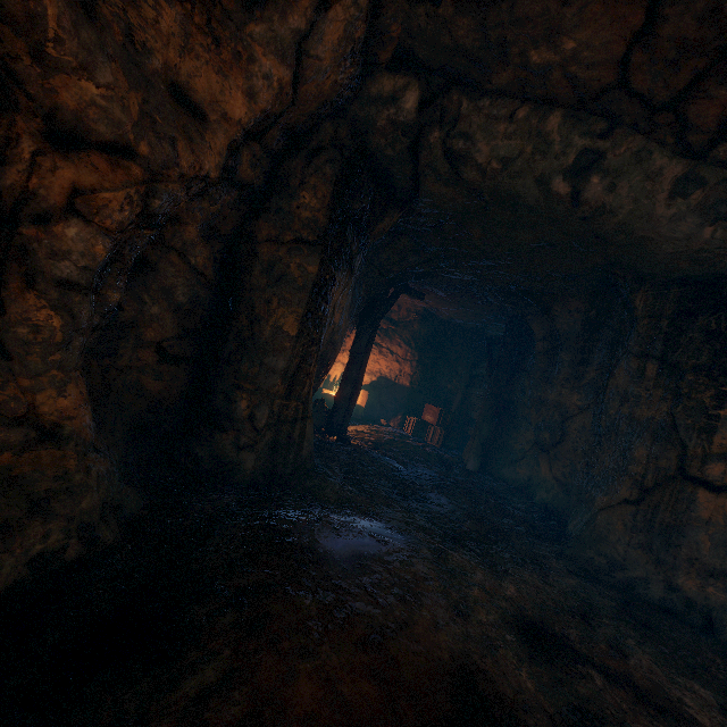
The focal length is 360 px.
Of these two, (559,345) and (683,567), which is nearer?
(683,567)

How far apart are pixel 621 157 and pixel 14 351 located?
6.04 m

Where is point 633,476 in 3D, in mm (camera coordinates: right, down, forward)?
(3783, 1585, 5098)

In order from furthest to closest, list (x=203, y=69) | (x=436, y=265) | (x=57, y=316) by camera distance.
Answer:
1. (x=436, y=265)
2. (x=203, y=69)
3. (x=57, y=316)

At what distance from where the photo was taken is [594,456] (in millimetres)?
6602

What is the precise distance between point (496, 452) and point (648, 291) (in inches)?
240

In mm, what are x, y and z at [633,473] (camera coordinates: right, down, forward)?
(3804, 1546, 5125)

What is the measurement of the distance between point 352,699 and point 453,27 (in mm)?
5346

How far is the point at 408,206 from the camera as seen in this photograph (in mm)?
5852

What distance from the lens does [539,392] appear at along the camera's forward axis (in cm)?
868

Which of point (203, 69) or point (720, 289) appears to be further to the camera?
point (720, 289)

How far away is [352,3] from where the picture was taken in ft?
10.2

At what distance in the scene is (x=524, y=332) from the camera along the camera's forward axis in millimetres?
10445

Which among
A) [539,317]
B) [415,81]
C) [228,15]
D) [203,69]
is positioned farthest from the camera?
[539,317]

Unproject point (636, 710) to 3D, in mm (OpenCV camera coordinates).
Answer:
(1926, 2446, 2562)

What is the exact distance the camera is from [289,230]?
4441 millimetres

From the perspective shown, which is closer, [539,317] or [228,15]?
[228,15]

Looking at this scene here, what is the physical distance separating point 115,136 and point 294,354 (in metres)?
2.72

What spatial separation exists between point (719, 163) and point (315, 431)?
7.92 metres

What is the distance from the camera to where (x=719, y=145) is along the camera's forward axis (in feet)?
12.8

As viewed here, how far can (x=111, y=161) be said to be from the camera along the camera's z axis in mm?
2469

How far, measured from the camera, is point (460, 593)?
320 cm

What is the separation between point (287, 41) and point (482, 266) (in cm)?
526
